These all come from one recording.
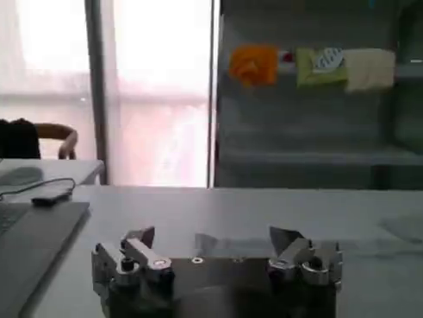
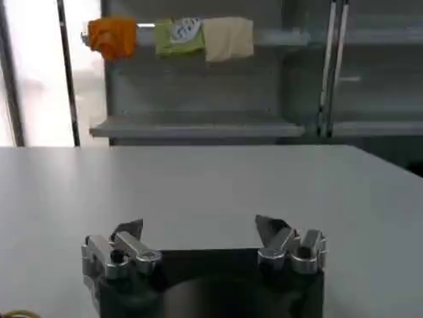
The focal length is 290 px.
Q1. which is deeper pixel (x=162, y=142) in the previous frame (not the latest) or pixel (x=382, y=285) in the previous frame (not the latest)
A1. Of pixel (x=162, y=142) in the previous frame (not the latest) and pixel (x=382, y=285) in the previous frame (not the latest), the more remote from the camera is pixel (x=162, y=142) in the previous frame (not the latest).

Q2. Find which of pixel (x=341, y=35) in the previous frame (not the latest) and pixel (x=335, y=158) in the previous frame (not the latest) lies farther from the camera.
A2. From the camera's viewpoint, the farther of pixel (x=341, y=35) in the previous frame (not the latest) and pixel (x=335, y=158) in the previous frame (not the latest) is pixel (x=341, y=35) in the previous frame (not the latest).

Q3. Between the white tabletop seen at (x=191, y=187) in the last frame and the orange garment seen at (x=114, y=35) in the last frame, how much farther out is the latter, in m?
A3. Seen from the camera, the orange garment seen at (x=114, y=35) in the last frame lies further off than the white tabletop seen at (x=191, y=187) in the last frame by about 0.64 meters.

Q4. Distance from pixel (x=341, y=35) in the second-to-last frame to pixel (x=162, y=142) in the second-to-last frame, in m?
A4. The vector from pixel (x=162, y=142) in the second-to-last frame to pixel (x=341, y=35) in the second-to-last frame has a length of 1.15 meters.

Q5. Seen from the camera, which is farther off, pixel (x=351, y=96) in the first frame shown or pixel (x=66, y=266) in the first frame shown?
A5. Depth comparison of pixel (x=351, y=96) in the first frame shown and pixel (x=66, y=266) in the first frame shown: the farther is pixel (x=351, y=96) in the first frame shown.

